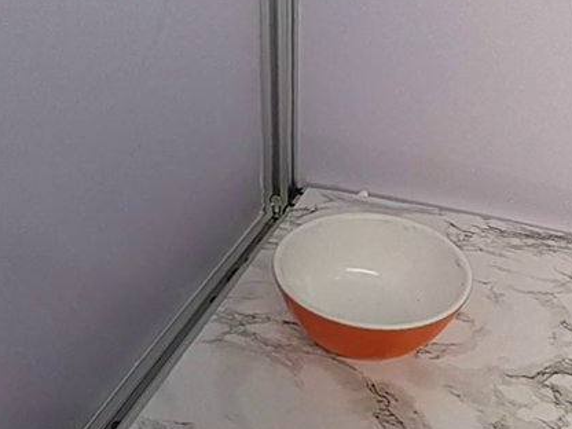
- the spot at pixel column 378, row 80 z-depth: 46 cm.
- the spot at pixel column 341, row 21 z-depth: 44 cm.
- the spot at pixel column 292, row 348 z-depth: 28 cm.
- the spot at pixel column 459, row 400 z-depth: 24 cm.
